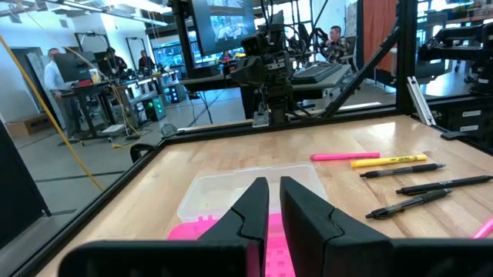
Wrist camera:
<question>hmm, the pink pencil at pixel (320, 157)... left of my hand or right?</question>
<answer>right</answer>
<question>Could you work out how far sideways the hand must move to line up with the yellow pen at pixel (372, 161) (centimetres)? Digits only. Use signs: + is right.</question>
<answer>22</answer>
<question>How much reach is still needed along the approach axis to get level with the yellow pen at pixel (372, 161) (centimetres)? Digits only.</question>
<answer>33</answer>
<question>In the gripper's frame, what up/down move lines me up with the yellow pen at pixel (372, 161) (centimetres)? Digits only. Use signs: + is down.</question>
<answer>14</answer>
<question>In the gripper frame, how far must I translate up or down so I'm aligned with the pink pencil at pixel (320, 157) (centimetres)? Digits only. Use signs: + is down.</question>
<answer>16</answer>
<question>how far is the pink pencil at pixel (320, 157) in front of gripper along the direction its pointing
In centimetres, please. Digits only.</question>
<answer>39</answer>
